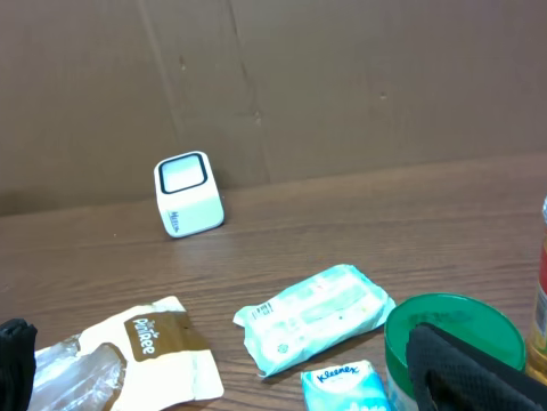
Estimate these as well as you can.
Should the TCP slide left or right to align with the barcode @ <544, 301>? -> right
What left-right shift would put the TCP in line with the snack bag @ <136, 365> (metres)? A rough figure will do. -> left: 0.08
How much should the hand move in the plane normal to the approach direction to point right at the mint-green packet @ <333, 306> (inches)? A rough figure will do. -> right: 3, then down: 6
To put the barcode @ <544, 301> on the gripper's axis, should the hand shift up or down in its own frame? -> down
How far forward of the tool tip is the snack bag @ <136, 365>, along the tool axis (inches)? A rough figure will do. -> 6
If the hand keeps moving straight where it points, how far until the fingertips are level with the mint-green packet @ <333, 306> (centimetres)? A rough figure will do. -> 18
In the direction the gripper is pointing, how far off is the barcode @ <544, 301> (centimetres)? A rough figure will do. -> 11
